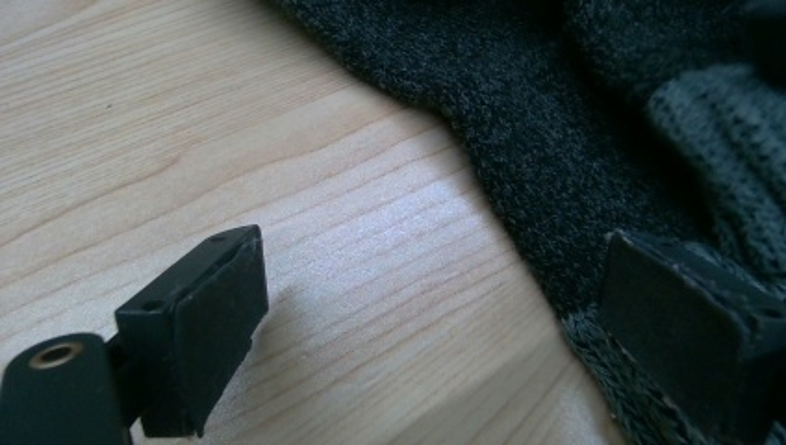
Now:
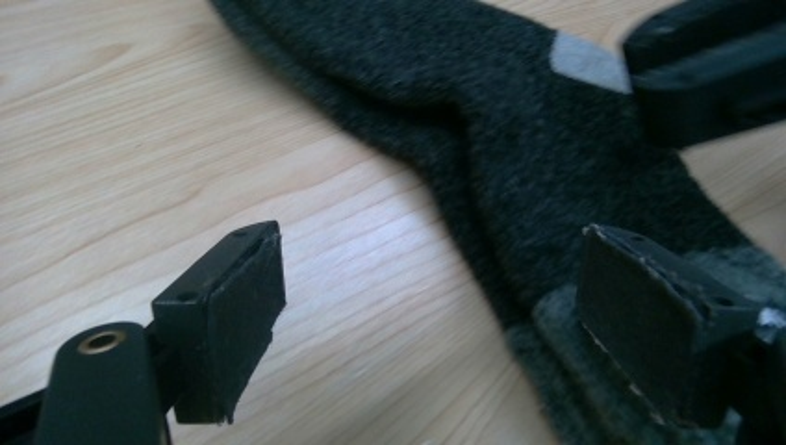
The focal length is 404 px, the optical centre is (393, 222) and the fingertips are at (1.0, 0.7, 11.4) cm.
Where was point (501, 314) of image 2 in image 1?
[555, 300]
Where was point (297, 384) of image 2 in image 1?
[293, 396]
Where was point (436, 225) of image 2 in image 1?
[468, 195]
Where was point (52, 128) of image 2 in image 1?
[12, 86]
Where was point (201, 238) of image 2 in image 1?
[179, 213]
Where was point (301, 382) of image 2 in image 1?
[298, 394]
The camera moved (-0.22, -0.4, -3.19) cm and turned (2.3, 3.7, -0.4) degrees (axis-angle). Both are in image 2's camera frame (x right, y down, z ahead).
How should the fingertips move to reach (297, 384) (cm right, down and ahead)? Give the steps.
In image 1: (293, 396)
Lens distortion: small
Without the rotation = (293, 396) rotated by (-2.3, -3.7, 0.4) degrees = (261, 418)
Shift in x = 261 − 297 = -36 px
Pixels from centre = 261 − 393 = -132 px
Depth = (focal length × move right − pixels from centre × move ahead) / shift = (404 × (-0.22) − (-132) × (-3.19)) / (-36) = (-88.88 − 421.08) / (-36) = -509.96 / (-36) = 14.2 cm
Right of the camera = (x − centre x) × depth / focal length = (297 − 393) × 14.2 / 404 = -3.4 cm
Down from the camera = (y − centre y) × depth / focal length = (384 − 222) × 14.2 / 404 = 5.7 cm
From the fingertips = (right, down, depth) − fingertips = (-3.4, 5.7, 14.2) − (1.0, 0.7, 11.4) = (-4.4, 5.0, 2.8) cm
Is that point where the fingertips would close? no
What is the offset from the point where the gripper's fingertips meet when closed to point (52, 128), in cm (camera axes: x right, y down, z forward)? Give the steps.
In image 1: (12, 86)
Lens distortion: small
Without the rotation = (12, 86) rotated by (-2.3, -3.7, 0.4) degrees = (-34, 93)
Shift in x = -34 − 52 = -86 px
Pixels from centre = -34 − 393 = -427 px
Depth = (focal length × move right − pixels from centre × move ahead) / shift = (404 × (-0.22) − (-427) × (-3.19)) / (-86) = (-88.88 − 1362.13) / (-86) = -1451.01 / (-86) = 16.9 cm
Right of the camera ≈ -14.4 cm
Down from the camera ≈ -4.0 cm
From the fingertips = (right, down, depth) − fingertips = (-14.4, -4.0, 16.9) − (1.0, 0.7, 11.4) = (-15.4, -4.7, 5.5) cm
Is that point where the fingertips would close? no
